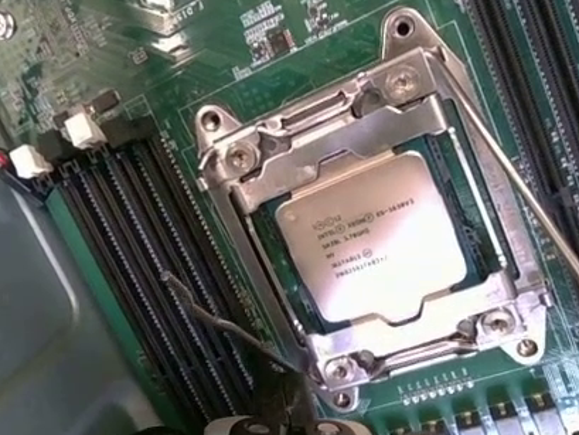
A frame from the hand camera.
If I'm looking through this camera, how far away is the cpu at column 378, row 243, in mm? 151 mm
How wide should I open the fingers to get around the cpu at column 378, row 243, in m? 0.043 m
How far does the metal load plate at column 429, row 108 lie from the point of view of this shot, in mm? 138 mm
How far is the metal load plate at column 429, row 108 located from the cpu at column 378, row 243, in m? 0.037 m
